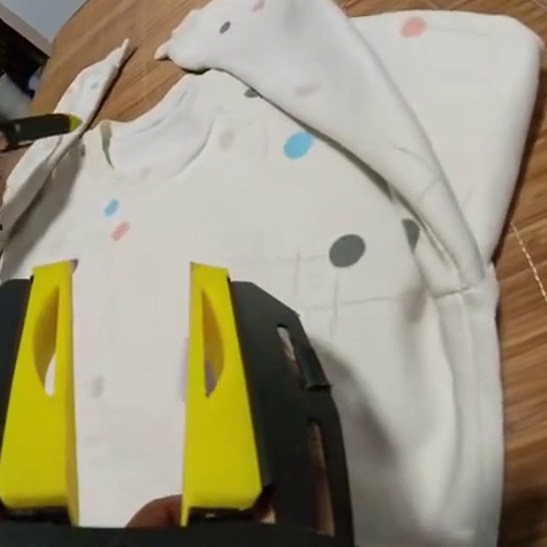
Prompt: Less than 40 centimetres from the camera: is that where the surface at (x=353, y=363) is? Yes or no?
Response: Yes.

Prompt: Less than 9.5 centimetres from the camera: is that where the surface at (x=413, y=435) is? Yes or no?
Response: No.

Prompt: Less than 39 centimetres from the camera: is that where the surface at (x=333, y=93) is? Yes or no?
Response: Yes.

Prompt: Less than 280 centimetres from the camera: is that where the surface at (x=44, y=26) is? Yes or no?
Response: Yes.

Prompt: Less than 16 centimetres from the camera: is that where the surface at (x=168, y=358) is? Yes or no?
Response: No.

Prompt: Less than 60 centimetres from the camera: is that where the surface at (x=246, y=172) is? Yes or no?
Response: Yes.

